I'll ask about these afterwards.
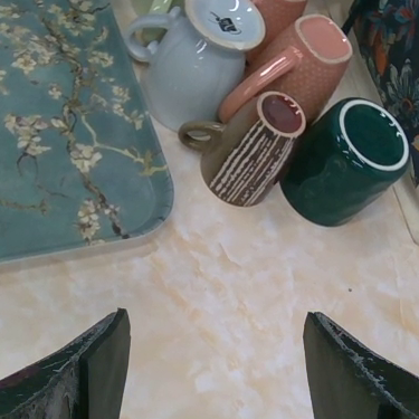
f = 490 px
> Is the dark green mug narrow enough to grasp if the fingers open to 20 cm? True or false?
True
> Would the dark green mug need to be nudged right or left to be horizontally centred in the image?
Left
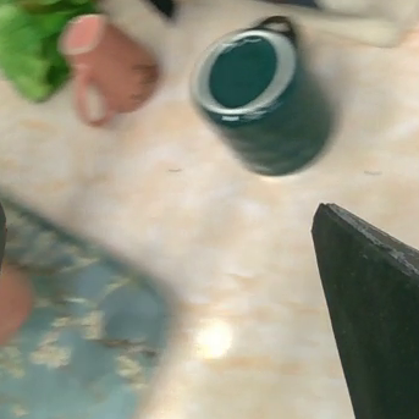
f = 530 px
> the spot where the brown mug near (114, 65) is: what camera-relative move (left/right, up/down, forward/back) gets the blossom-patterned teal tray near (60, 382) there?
3.7 cm right, 26.3 cm up, 5.8 cm forward
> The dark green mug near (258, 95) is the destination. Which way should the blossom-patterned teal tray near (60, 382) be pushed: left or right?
Right
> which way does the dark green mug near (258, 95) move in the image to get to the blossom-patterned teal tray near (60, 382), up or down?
Down
